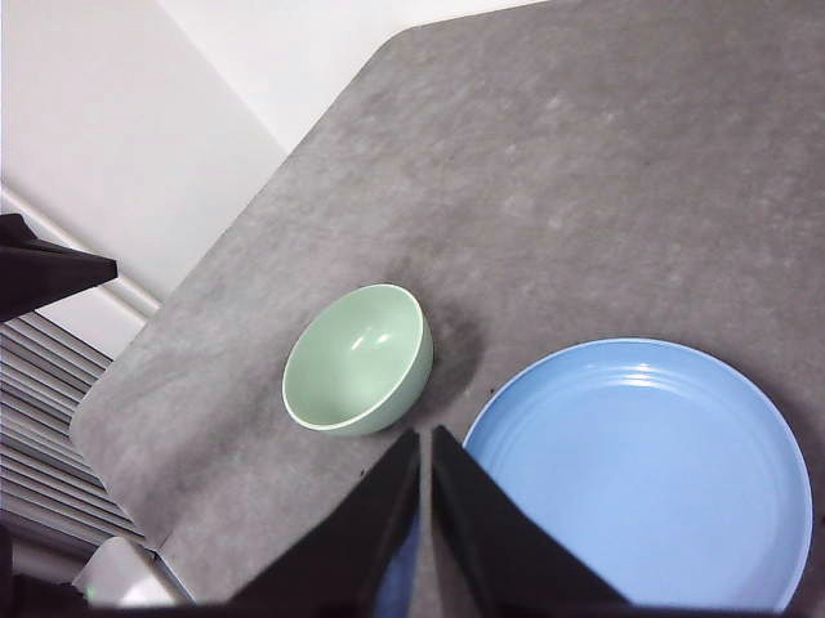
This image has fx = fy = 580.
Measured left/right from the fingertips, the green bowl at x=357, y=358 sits 6.1 cm to the left.
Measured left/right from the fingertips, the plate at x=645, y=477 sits 13.1 cm to the right.
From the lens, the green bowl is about 53.8 cm away.
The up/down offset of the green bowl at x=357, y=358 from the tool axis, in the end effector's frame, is 16.7 cm down.
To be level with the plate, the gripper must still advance 18.1 cm.
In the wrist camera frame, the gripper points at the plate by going down.
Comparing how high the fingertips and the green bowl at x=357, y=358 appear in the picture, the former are lower.
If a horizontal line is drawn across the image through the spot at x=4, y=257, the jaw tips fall below it.
